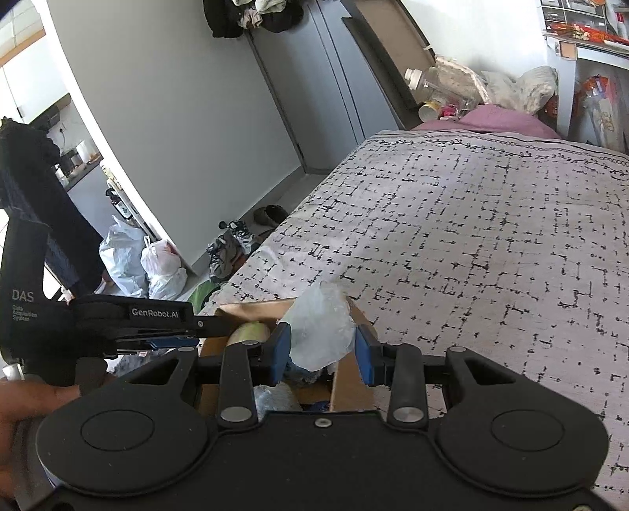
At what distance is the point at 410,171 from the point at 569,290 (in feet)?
1.181

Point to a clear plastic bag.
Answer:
[320, 330]

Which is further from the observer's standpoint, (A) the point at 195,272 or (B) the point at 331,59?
(A) the point at 195,272

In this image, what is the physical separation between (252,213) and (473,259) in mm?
1338

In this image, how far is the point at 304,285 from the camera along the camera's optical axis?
1.356 feet

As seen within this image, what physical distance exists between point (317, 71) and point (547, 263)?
1.326 meters

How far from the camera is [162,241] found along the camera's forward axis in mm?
1242

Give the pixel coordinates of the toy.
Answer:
(252, 334)

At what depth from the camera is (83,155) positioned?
5.413ft

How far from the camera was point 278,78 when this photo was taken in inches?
53.05

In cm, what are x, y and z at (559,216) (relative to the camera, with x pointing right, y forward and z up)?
(33.2, 31.1, 6.1)

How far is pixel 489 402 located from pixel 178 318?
0.182m

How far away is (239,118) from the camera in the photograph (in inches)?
52.79

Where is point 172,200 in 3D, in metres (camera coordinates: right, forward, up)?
(-0.685, 1.191, 0.272)

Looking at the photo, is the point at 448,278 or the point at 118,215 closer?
the point at 448,278

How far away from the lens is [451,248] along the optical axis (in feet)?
1.169

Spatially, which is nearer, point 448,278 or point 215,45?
point 448,278

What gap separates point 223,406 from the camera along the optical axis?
0.192ft

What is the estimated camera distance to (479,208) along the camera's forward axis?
1.284ft
